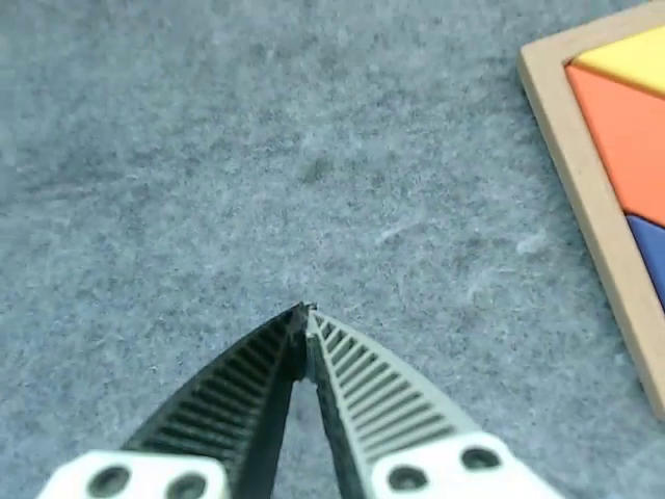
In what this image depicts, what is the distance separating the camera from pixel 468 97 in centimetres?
15.9

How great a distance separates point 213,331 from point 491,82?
12.7cm

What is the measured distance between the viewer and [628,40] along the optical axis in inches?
5.63

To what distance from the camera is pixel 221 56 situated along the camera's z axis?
0.18 meters

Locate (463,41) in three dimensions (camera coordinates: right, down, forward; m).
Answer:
(0.045, -0.072, 0.162)

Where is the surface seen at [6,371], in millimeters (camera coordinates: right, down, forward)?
(-122, 46, 176)

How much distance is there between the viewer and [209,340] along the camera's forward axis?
0.532 ft

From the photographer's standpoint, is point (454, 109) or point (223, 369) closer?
point (223, 369)

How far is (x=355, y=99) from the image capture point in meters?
0.17

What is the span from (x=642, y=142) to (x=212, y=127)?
141 mm

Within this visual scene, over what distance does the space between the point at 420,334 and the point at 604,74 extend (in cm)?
9.7

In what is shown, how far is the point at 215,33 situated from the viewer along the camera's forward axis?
0.18 m

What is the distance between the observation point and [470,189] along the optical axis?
153mm

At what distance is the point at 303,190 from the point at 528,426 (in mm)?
103

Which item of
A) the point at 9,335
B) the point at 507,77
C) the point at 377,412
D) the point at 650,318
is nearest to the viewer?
the point at 377,412

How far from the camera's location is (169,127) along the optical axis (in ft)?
0.59

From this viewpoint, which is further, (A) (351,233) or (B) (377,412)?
(A) (351,233)

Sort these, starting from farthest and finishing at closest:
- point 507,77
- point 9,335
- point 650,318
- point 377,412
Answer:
point 9,335 → point 507,77 → point 650,318 → point 377,412

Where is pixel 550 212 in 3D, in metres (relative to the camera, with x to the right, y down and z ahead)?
(0.068, -0.012, 0.148)

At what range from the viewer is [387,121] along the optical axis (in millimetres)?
163

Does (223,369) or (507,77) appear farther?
(507,77)

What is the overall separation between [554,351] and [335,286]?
70mm

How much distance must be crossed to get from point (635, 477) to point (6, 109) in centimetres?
26.0
